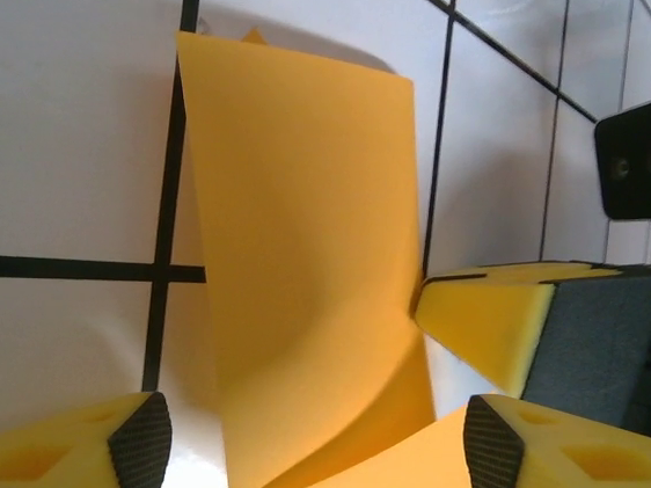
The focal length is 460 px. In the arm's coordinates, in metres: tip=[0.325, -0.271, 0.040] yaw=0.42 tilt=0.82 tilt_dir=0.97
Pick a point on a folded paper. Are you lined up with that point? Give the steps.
Folded paper: pixel (316, 459)
Going straight down, the gripper lands at: (238, 377)
Error right in the image ≈ 0.027 m
Error up in the image ≈ -0.032 m
Image right, in the arm's axes = (cos(yaw), sin(yaw)) = (cos(0.42), sin(0.42)) = (0.913, 0.408)
Image up, in the arm's axes = (-sin(yaw), cos(yaw)) = (-0.408, 0.913)
Move = error right * image right + error up * image up = 0.027 * (0.913, 0.408) + (-0.032) * (-0.408, 0.913) = (0.038, -0.018) m
Goal = tip + move = (0.325, -0.271) + (0.038, -0.018) = (0.363, -0.289) m
Distance to move = sqrt(0.038^2 + (-0.018)^2) = 0.042 m
Lined up (within 0.02 m)? 0.042 >= 0.02, so no
